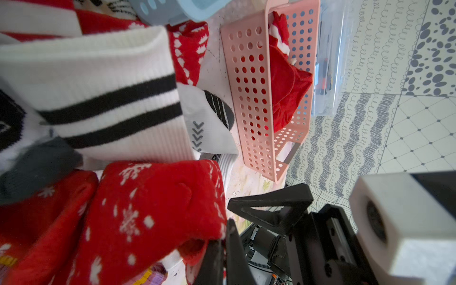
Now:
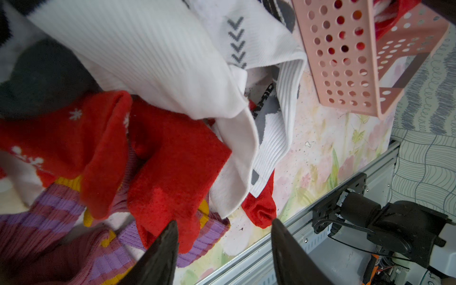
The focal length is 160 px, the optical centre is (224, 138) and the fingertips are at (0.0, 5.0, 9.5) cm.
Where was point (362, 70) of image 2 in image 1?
[267, 148]
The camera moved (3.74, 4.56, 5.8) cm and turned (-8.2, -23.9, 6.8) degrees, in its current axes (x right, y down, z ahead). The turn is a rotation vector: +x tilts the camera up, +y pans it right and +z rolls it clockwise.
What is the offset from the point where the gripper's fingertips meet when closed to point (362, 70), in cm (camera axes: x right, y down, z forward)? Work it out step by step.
In image 1: (267, 148)
Lens distortion: small, but non-square pixels can throw off triangulation
Depth ≈ 18.9 cm
Right of the camera ≈ 16.3 cm
Down from the camera ≈ -7.5 cm
From the fingertips = (right, down, depth) - fingertips = (16.3, -7.5, 18.9) - (0.0, 5.0, 9.5) = (16.3, -12.5, 9.4) cm
Is that point where the fingertips would close? no
